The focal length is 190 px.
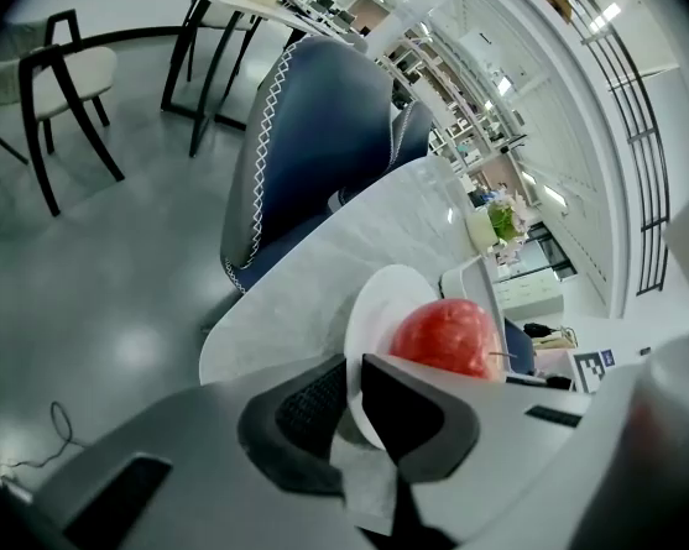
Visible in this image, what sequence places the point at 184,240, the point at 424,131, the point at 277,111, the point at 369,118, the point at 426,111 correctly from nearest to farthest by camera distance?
the point at 277,111
the point at 369,118
the point at 426,111
the point at 424,131
the point at 184,240

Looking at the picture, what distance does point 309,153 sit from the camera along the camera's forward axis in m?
0.204

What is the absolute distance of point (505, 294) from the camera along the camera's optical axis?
10.487ft

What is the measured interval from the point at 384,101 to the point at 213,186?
938 mm

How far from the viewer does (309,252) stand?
0.445 ft

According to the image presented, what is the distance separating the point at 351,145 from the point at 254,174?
0.694ft

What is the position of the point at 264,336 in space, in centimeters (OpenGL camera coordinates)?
(-4.7, -3.6, -10.3)

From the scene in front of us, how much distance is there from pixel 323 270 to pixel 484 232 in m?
0.556

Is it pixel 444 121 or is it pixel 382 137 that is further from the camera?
pixel 444 121

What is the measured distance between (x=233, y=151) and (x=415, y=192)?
115.2cm

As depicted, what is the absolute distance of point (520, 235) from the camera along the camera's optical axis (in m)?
0.411

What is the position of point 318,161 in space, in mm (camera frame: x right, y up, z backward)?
(-37, 157, -232)

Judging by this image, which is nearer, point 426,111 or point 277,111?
point 277,111

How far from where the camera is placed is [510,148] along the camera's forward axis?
1.420 meters

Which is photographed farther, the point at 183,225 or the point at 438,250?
the point at 183,225

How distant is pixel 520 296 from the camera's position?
2.891 m

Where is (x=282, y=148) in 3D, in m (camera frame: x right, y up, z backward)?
(-0.063, 0.125, -0.160)

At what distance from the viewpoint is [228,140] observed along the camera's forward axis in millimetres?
888

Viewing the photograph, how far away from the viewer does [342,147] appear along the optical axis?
25.8 centimetres

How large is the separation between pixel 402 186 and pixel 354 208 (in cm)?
15.0

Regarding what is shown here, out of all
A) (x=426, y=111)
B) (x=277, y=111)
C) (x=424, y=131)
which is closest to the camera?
(x=277, y=111)

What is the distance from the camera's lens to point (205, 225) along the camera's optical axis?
2.485 feet

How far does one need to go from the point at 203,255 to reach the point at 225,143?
716mm
